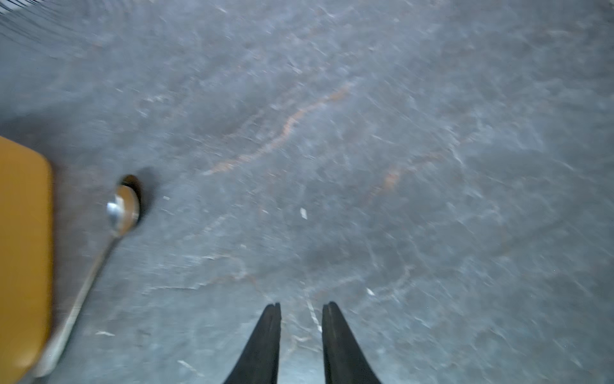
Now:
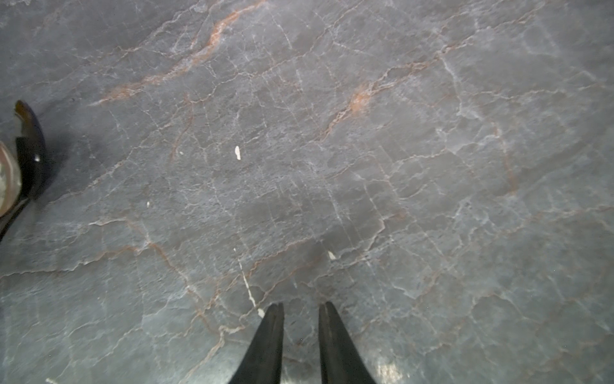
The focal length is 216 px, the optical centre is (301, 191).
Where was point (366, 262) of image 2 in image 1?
[395, 298]
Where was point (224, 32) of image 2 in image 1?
[293, 124]
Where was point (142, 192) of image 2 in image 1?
[239, 237]
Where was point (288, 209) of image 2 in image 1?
[339, 256]
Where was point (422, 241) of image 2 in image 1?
[436, 286]
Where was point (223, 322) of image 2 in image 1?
[295, 332]
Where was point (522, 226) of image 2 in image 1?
[512, 281]
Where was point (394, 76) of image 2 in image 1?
[416, 161]
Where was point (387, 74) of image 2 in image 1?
[410, 160]
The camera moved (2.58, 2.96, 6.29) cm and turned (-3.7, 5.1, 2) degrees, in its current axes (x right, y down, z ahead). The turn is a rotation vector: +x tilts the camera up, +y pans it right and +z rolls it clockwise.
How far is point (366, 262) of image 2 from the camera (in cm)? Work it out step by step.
Match in image 1: (395, 298)
Lens distortion: small, but non-square pixels can throw off triangulation
Depth ≈ 12.2 cm
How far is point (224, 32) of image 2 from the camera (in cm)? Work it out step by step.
Match in image 1: (293, 124)
Lens distortion: small, but non-square pixels can throw off triangulation
Depth ≈ 15.7 cm
